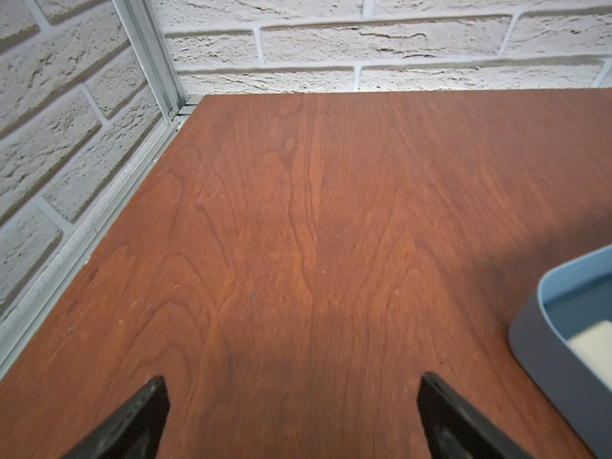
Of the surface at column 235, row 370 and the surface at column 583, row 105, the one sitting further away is the surface at column 583, row 105.
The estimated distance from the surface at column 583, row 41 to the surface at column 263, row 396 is 20.7 inches.
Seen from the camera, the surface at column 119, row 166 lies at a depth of 13.0 inches.
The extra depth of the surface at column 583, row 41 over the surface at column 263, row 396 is 7.8 inches.
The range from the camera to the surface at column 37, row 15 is 9.4 inches.
